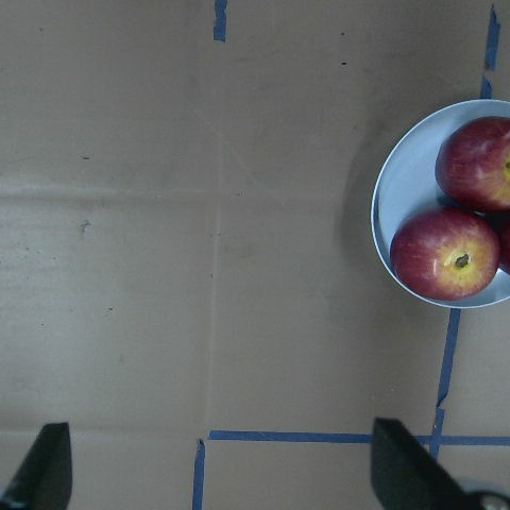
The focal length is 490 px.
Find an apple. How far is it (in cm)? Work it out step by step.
Position in the image: (445, 250)
Edges: (445, 206), (445, 300)
Span in the image = 300 - 206 = 94 px
Real span ≈ 7.7 cm
Depth = focal length * real span / span in the image = 490 * 7.7 / 94 = 40.1 cm
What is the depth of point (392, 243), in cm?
43.5
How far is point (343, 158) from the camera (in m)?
0.44
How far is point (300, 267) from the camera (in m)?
0.46
